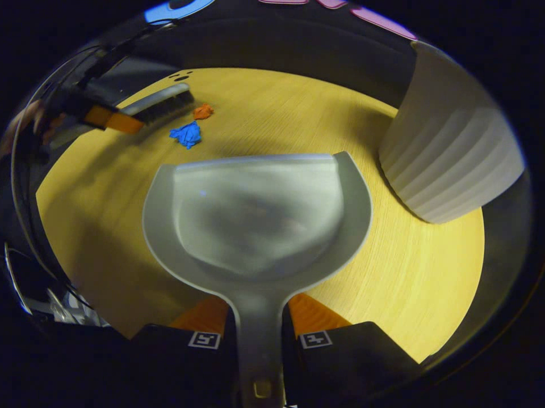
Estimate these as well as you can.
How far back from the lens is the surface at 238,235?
It's roughly 16.6 centimetres from the lens.
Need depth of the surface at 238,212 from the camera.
Somewhere near 17.4 centimetres.
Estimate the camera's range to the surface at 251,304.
I'd say 10.3 centimetres.
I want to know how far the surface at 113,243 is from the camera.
Depth: 16.8 centimetres.
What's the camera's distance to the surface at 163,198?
It's 16.0 centimetres away.
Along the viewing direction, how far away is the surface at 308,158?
Close to 17.9 centimetres.
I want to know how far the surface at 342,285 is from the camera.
Maybe 16.4 centimetres.
